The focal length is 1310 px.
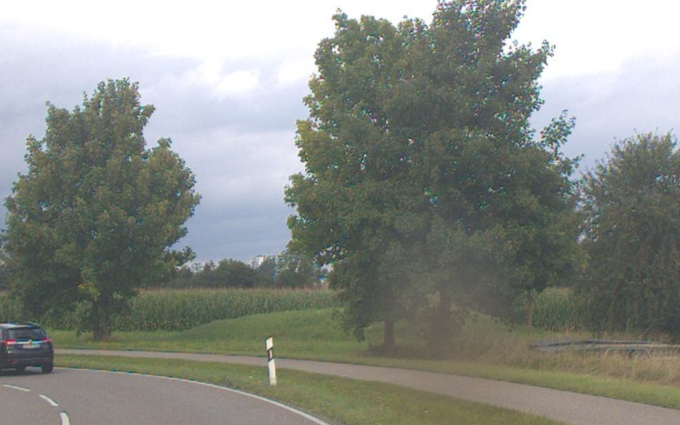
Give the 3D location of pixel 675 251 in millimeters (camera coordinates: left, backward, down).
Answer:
(-12894, -50626, 1451)

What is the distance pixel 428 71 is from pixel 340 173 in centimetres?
679

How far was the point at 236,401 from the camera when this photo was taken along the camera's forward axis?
22950mm

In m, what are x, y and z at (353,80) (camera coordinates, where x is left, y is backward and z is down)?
(-0.44, -42.77, -4.08)

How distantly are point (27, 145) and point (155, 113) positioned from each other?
582 cm

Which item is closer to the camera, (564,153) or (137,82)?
(564,153)

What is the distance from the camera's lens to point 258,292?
77141 millimetres

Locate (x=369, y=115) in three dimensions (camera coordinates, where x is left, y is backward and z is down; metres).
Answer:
(-1.04, -45.91, -3.19)

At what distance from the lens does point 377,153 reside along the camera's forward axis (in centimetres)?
4063

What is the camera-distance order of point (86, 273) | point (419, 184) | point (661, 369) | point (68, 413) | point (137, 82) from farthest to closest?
point (137, 82), point (86, 273), point (419, 184), point (661, 369), point (68, 413)

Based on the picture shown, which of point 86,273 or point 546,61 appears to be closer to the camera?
point 546,61

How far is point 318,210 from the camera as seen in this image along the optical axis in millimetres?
43629

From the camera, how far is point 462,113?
39159mm

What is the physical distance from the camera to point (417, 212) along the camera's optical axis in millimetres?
43013

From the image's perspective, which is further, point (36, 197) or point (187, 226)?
point (187, 226)

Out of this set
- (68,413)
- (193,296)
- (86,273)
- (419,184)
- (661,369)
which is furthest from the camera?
(193,296)

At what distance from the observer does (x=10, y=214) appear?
5677cm

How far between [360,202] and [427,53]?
5063 millimetres

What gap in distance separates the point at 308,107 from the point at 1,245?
1935 cm

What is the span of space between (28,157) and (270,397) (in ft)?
121

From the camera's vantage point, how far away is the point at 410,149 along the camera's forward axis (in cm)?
4011

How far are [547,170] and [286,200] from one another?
857cm

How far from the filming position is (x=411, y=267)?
38.8m
